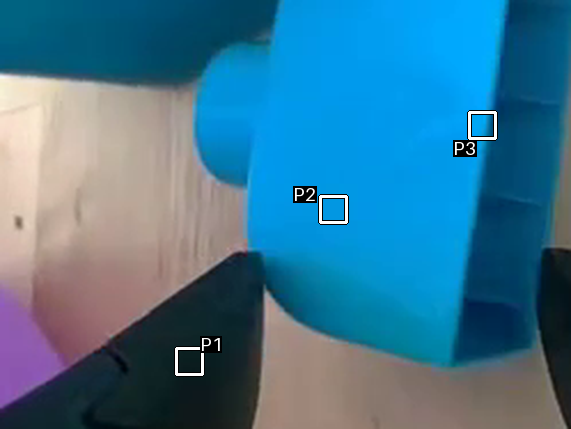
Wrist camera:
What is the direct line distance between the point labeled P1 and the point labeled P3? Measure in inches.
1.8
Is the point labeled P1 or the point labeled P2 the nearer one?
point labeled P1
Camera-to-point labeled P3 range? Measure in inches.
3.6
